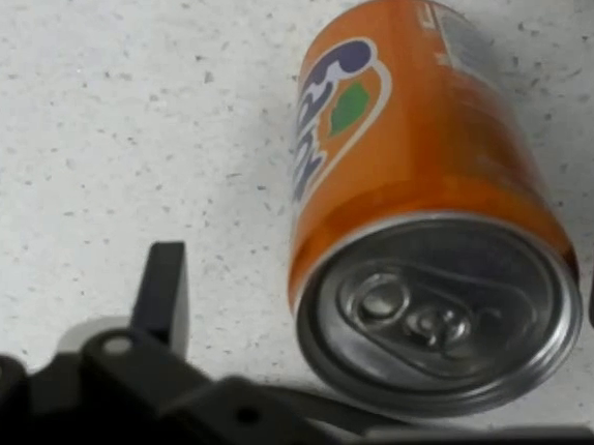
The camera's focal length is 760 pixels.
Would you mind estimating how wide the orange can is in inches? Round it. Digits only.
2
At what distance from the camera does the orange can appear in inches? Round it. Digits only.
5
